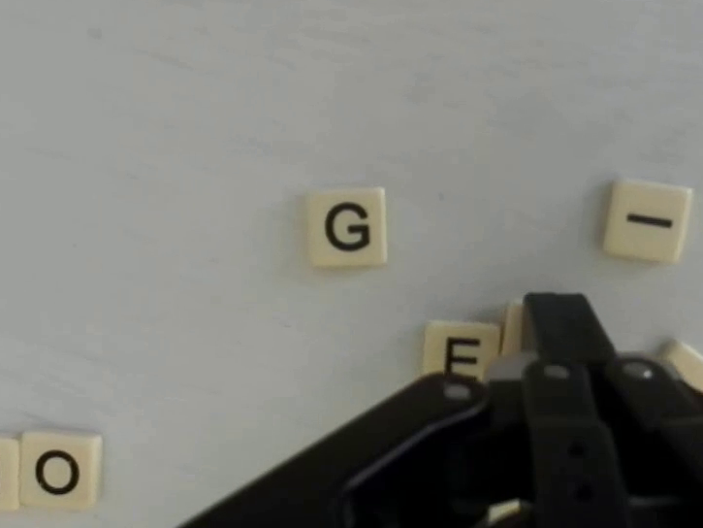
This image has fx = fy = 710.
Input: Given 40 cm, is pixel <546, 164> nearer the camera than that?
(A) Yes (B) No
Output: A
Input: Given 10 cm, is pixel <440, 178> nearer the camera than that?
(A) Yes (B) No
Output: B
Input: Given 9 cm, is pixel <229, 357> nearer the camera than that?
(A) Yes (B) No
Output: B
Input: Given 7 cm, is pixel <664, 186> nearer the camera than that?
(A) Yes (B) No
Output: B
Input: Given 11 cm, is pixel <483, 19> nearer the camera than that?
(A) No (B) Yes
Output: A
